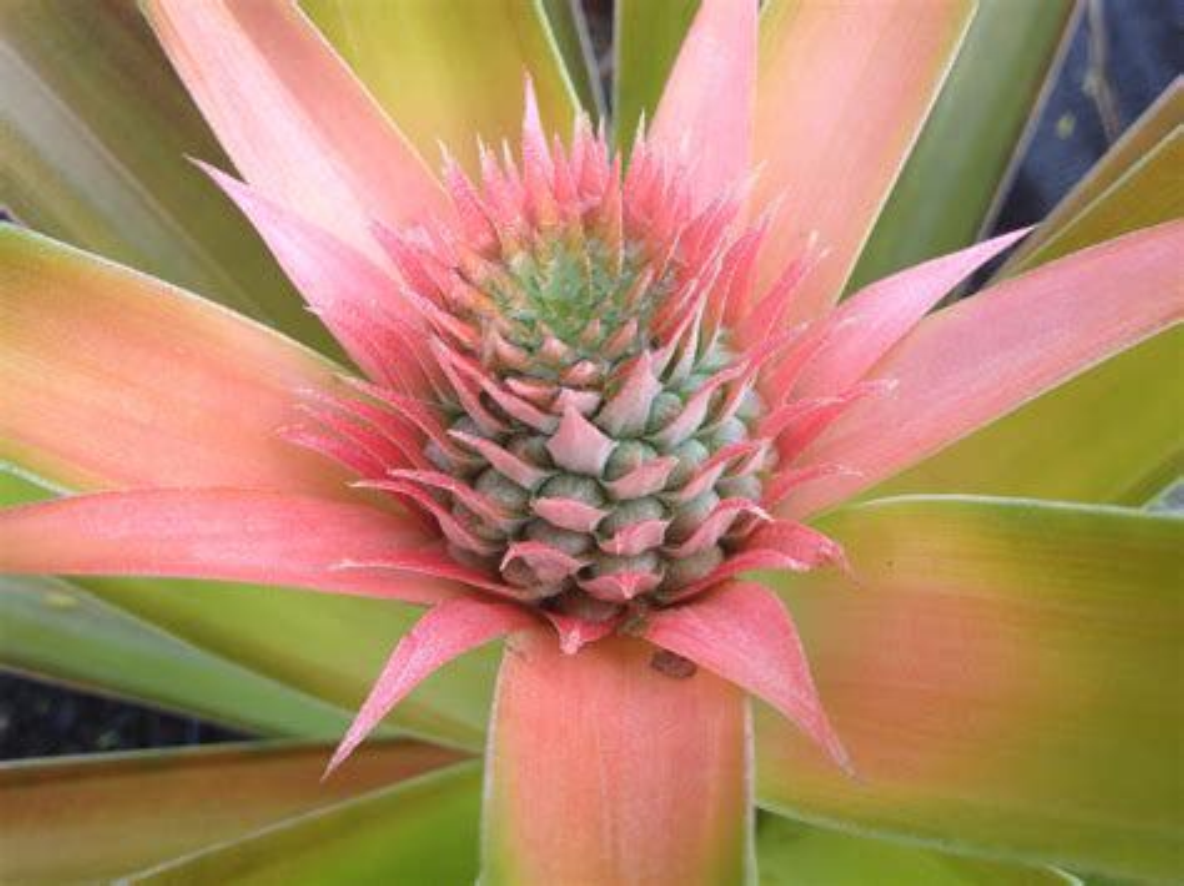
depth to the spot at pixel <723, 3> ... 365 millimetres
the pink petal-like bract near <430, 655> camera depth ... 303 millimetres
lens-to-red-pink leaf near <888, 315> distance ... 340 millimetres
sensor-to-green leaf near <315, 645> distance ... 382 millimetres
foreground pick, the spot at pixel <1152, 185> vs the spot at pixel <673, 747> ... the spot at pixel <673, 747>
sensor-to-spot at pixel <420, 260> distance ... 325 millimetres
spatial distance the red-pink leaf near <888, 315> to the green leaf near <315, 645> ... 134 millimetres
